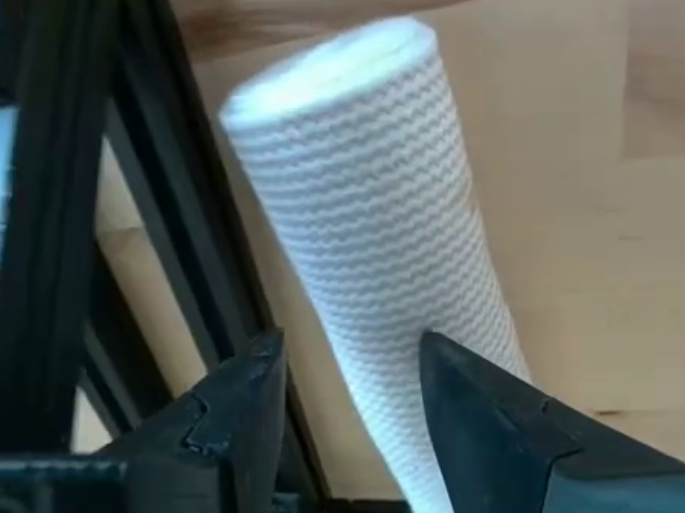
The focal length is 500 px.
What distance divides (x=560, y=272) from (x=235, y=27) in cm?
11.2

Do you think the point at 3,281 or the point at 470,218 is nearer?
the point at 3,281

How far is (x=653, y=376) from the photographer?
162mm

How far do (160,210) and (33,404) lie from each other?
7.4 centimetres

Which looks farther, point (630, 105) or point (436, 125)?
point (630, 105)

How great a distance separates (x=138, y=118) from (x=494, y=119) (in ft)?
0.295

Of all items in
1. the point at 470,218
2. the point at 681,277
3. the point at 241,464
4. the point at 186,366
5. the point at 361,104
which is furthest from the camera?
the point at 186,366

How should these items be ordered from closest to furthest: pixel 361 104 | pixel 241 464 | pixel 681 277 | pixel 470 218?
pixel 241 464
pixel 361 104
pixel 470 218
pixel 681 277

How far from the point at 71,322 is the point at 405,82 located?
73 millimetres

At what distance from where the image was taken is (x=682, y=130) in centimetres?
12.4

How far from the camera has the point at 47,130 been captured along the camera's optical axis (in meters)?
0.082

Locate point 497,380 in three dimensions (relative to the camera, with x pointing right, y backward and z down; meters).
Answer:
(0.025, -0.082, 0.020)

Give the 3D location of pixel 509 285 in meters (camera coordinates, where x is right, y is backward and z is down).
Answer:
(0.050, -0.153, 0.009)

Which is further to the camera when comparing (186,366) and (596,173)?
(186,366)

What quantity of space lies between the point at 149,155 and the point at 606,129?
11.6cm

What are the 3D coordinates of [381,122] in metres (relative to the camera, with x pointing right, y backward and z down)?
(0.007, -0.093, -0.024)

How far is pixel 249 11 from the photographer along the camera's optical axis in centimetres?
12.4

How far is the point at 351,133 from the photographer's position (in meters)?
0.092

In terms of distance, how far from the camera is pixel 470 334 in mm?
117

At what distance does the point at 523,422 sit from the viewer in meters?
0.068

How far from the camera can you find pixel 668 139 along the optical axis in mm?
125

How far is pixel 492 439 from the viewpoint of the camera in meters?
0.073

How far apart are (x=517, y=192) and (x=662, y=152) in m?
0.034
